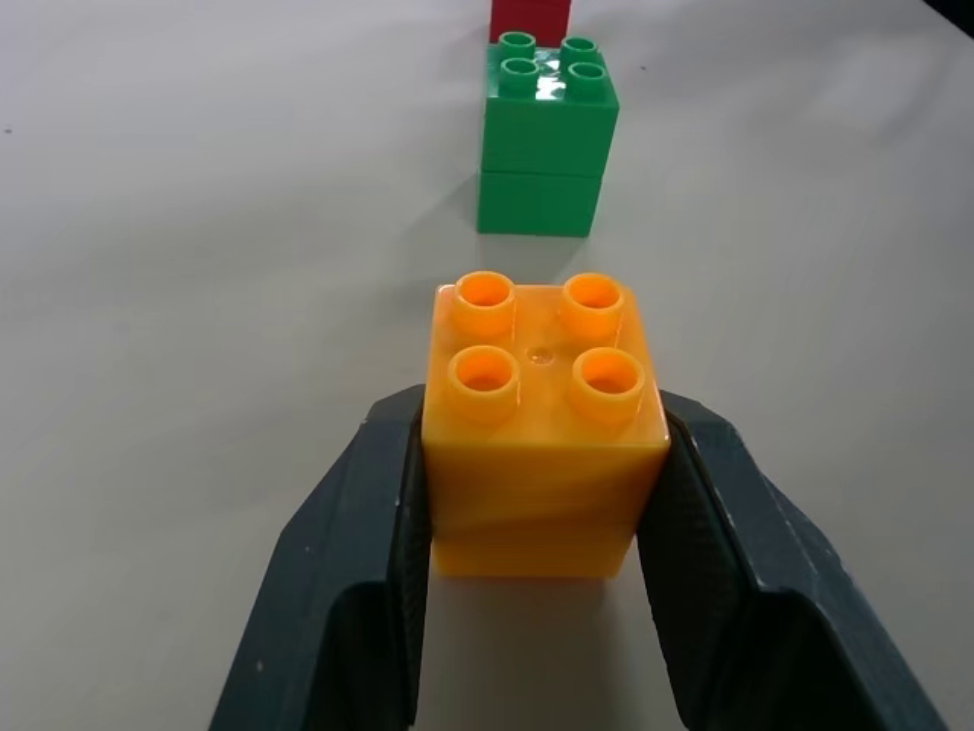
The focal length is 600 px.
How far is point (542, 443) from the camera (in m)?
0.07
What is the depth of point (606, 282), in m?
0.09
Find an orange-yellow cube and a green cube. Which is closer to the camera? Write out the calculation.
Orange-yellow cube: at (544, 428), depth ≈ 7.5 cm
Green cube: at (548, 136), depth ≈ 14.6 cm
Depths: 7.5 < 14.6
Answer: orange-yellow cube
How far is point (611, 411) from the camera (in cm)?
7.3
